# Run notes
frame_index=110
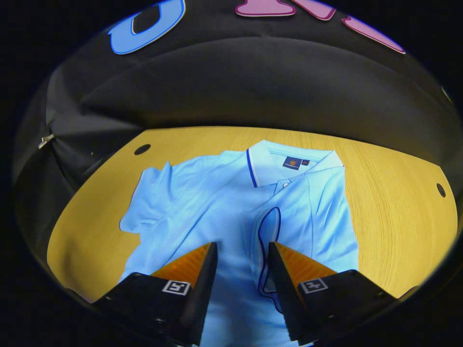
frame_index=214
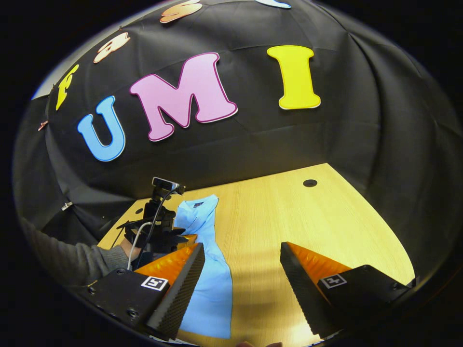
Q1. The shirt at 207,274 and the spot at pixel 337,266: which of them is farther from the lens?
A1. the shirt at 207,274

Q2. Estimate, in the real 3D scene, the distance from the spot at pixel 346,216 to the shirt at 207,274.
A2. 0.394 m

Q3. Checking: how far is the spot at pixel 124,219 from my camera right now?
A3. 0.635 m

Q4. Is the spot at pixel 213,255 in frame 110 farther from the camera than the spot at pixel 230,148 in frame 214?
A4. no

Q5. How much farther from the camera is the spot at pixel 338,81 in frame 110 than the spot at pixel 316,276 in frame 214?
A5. 0.114 m

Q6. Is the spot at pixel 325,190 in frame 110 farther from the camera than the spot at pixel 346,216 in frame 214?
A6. no

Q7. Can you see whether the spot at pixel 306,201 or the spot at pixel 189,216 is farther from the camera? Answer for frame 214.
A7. the spot at pixel 189,216

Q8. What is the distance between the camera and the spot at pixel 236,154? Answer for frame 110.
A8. 0.295 m

